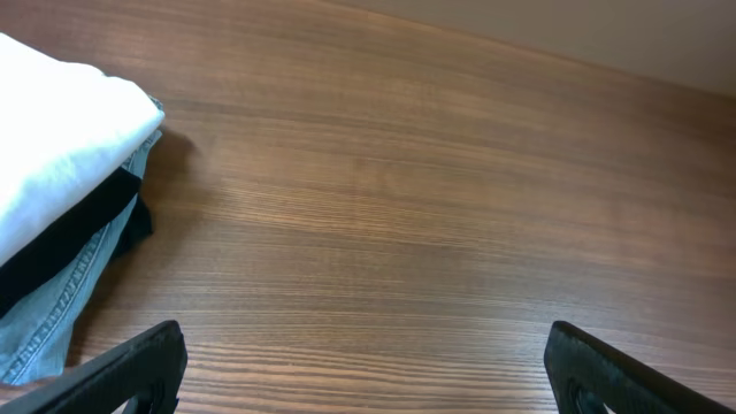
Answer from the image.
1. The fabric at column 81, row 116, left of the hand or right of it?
Left
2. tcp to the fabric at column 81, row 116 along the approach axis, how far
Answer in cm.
18.4 centimeters
